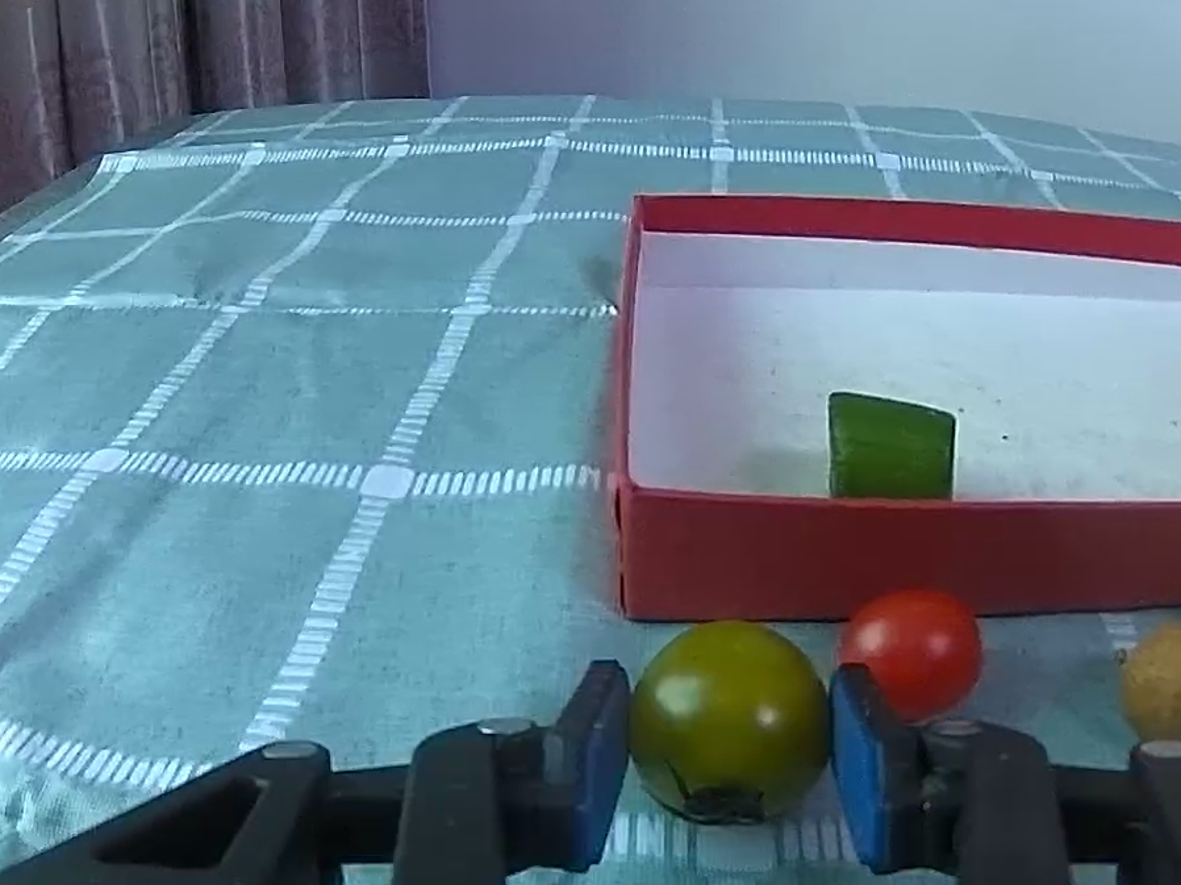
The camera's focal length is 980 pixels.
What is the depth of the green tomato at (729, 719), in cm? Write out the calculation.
Real size ~ 3.2 cm
Endpoints: (729, 622), (729, 823)
Apparent size = 823 - 622 = 201 px
Depth = focal length * real size / apparent size = 980 * 3.2 / 201 = 15.6 cm
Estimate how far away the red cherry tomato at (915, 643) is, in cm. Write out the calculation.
Real size ~ 2.7 cm
Endpoints: (869, 602), (971, 693)
Apparent size = sqrt((971 - 869)**2 + (693 - 602)**2) = 137 px
Depth = focal length * real size / apparent size = 980 * 2.7 / 137 = 19.3 cm
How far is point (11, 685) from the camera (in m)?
0.17
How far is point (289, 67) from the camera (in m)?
1.08
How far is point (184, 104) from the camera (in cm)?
84.9
